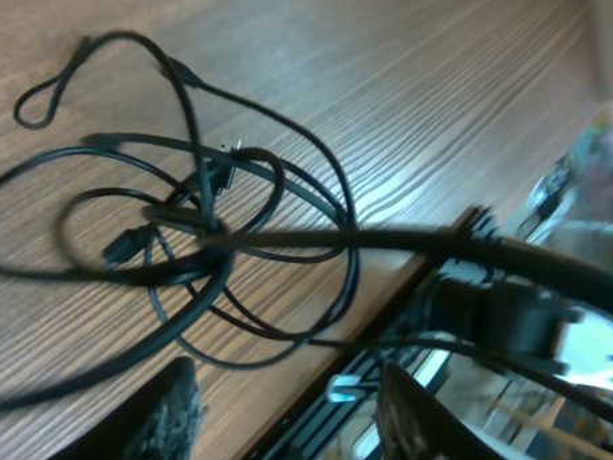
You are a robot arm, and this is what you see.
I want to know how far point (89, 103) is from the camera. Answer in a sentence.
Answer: The camera is 11.5 in from point (89, 103).
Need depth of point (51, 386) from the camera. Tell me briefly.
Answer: Approximately 11.9 in.
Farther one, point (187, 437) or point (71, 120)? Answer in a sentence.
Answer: Point (71, 120) is further away.
